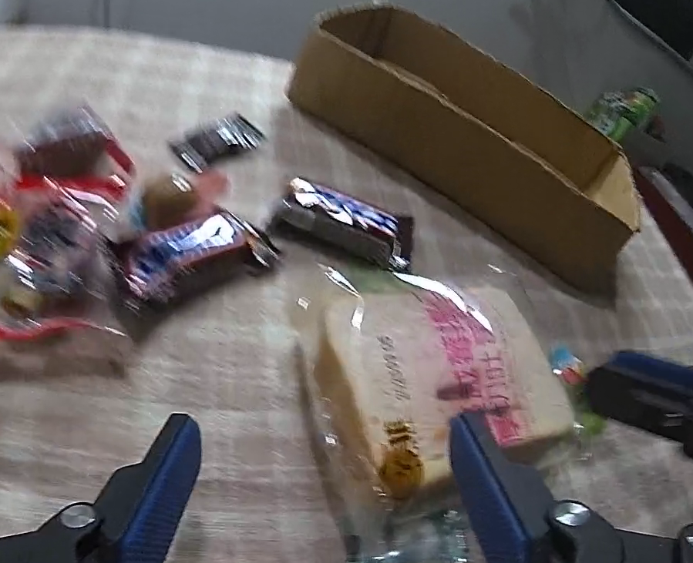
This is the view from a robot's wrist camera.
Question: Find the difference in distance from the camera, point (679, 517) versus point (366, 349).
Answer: It's 57 millimetres deeper.

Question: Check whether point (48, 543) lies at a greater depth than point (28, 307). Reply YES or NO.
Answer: NO

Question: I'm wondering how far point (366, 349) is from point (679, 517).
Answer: Somewhere around 237 millimetres.

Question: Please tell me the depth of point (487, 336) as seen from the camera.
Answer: Estimated at 186 millimetres.

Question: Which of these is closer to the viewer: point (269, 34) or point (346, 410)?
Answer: The closer one is point (346, 410).

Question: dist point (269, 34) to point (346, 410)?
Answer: 725 millimetres or so.

